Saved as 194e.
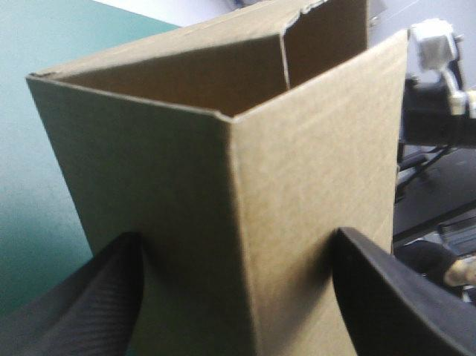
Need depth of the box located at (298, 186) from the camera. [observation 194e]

93 millimeters

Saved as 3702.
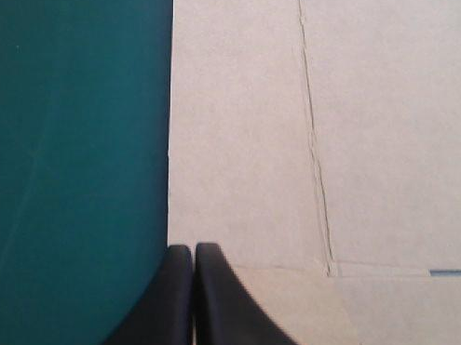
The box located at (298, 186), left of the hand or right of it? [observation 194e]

right

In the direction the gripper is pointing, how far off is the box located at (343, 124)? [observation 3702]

197 millimeters

